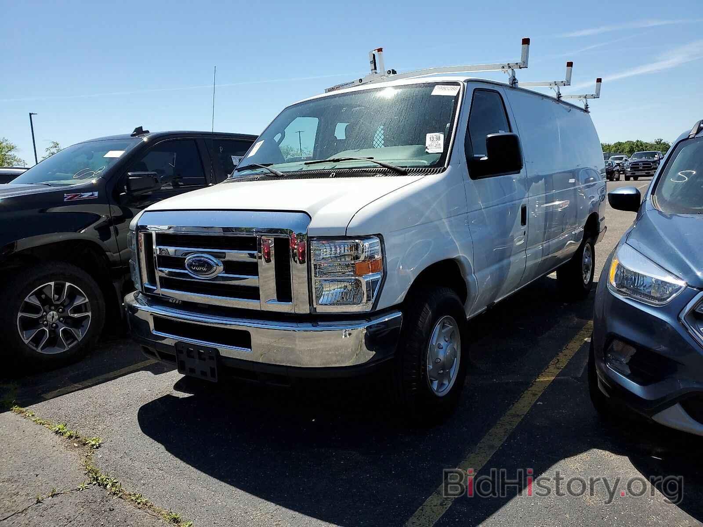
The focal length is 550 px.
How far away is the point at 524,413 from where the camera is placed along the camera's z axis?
3559 mm

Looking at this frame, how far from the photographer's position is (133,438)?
3.38 meters

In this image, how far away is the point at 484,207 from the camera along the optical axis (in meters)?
3.83

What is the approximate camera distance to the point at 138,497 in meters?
2.74

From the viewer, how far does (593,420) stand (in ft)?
11.3

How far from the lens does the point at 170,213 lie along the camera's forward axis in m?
3.31

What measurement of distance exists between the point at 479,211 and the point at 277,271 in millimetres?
1603

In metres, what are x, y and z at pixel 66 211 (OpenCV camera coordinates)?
(-2.44, -0.45, 4.71)

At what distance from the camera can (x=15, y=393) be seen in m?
4.13

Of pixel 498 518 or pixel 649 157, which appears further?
pixel 649 157

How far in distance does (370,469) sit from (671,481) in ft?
5.01

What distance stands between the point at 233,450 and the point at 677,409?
2.31 metres

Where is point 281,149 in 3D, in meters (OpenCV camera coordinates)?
(-0.55, -0.89, 4.34)

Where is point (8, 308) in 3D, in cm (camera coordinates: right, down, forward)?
(-266, 35, 427)

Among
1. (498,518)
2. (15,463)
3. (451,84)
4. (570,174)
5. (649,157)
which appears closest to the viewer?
(498,518)

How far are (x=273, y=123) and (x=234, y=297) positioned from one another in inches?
85.9

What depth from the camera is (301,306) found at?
9.25 feet

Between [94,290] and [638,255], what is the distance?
4207 millimetres

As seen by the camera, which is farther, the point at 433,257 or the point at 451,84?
the point at 451,84

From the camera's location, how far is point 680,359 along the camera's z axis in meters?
2.51

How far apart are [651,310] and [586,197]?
385 cm

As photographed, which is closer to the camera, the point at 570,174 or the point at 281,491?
the point at 281,491

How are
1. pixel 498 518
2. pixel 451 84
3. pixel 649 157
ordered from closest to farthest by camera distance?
pixel 498 518
pixel 451 84
pixel 649 157
